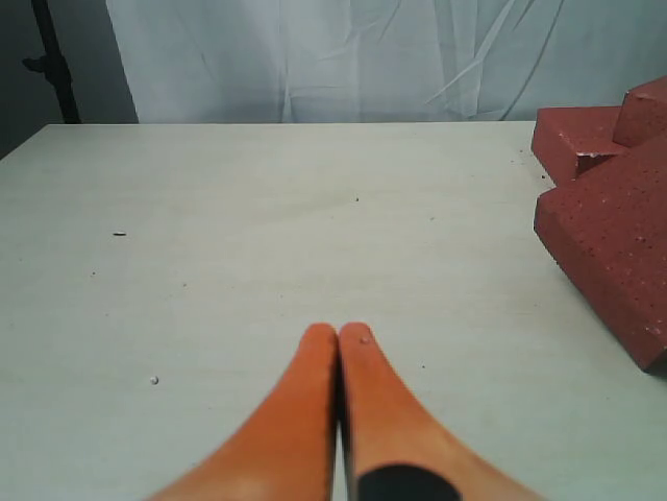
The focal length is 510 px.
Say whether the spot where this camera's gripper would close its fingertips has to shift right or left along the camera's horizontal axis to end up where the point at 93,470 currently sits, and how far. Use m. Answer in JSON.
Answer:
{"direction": "left", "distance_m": 0.132}

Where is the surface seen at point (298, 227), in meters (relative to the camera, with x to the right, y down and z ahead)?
(-0.031, 0.000, 0.473)

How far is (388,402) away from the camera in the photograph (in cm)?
8.2

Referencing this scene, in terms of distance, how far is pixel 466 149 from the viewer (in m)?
0.593

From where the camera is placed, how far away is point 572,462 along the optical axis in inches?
10.85

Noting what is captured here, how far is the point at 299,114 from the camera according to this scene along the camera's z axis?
0.731 meters

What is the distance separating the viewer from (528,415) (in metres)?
0.300

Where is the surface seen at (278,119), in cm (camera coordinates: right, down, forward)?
(-7.7, -15.4, 73.8)

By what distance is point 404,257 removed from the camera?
1.407ft

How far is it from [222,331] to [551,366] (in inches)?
8.70

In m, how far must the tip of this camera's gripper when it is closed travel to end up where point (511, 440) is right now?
0.213

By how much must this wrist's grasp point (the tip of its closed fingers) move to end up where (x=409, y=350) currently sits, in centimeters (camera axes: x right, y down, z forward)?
(5.0, 5.1, 22.5)

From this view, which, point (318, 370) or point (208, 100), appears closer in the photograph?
point (318, 370)

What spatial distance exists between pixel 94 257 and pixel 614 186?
425 millimetres

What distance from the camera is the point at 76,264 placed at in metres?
0.438

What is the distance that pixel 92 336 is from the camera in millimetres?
366

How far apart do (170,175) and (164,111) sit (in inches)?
8.64

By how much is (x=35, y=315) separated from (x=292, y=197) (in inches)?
9.56

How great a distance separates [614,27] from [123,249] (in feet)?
2.075

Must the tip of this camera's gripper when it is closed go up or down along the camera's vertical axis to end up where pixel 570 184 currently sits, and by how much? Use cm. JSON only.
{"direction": "up", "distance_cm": 6.6}

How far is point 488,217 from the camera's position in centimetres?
47.4

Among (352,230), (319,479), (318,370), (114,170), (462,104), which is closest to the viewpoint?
(319,479)

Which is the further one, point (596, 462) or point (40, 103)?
point (40, 103)

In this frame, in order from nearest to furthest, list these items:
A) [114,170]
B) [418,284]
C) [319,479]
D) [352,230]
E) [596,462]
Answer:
[319,479] < [596,462] < [418,284] < [352,230] < [114,170]

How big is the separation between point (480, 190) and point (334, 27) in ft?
0.984

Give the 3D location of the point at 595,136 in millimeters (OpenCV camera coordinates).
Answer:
(254, -87, 499)

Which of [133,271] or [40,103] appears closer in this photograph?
[133,271]
